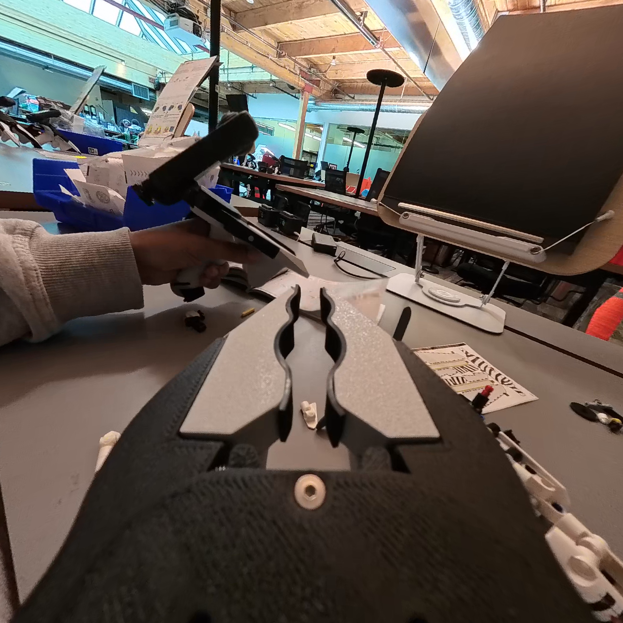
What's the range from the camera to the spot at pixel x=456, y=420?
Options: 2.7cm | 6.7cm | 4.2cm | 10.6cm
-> 6.7cm
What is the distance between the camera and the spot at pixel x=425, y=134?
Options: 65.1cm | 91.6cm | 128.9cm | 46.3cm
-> 46.3cm
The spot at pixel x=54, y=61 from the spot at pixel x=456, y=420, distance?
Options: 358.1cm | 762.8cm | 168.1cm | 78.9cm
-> 762.8cm
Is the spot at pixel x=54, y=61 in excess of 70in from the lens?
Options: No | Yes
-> Yes
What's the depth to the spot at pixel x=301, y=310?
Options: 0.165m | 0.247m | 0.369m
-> 0.369m
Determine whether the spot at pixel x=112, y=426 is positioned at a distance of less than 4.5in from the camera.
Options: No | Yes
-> No
